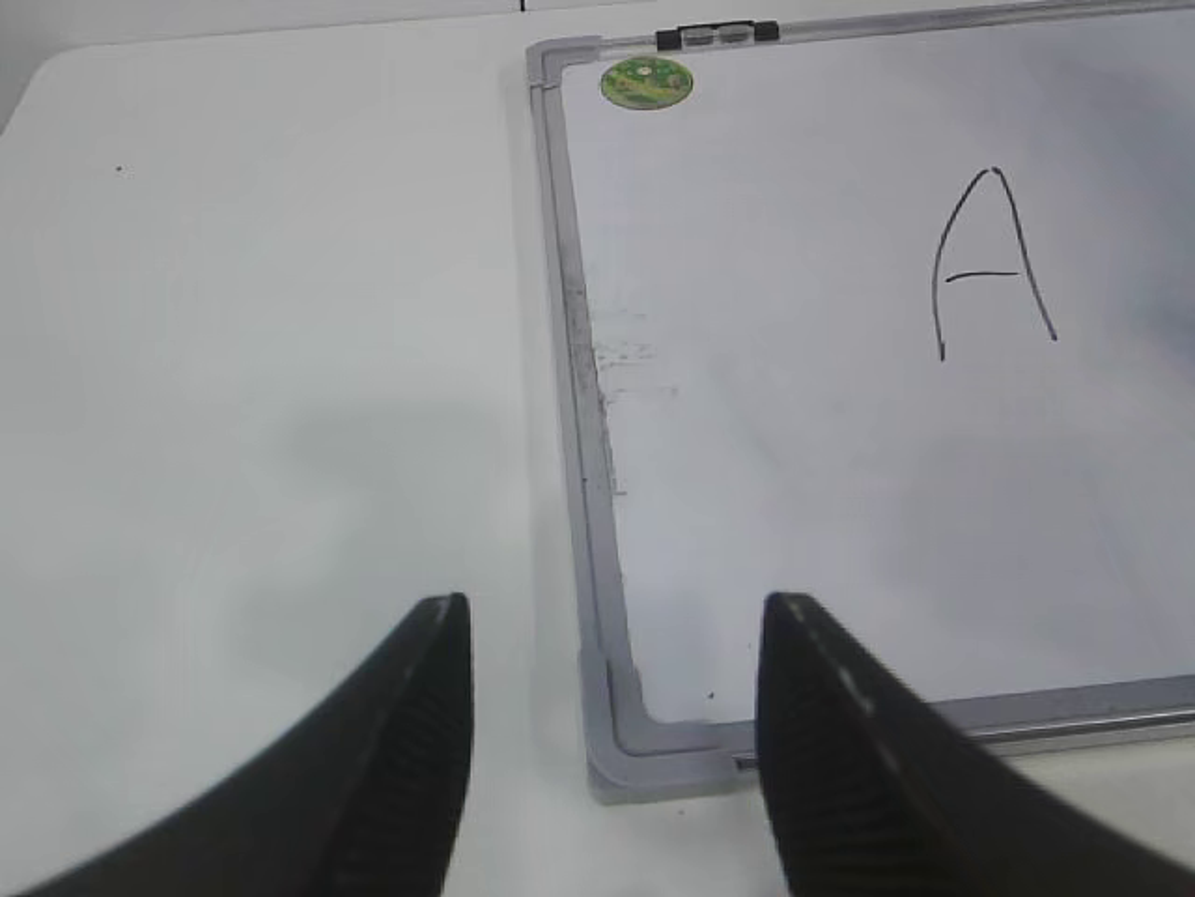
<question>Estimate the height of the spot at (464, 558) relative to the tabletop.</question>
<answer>0mm</answer>
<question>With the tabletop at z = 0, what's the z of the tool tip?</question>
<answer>197mm</answer>
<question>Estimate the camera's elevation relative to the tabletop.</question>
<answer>311mm</answer>
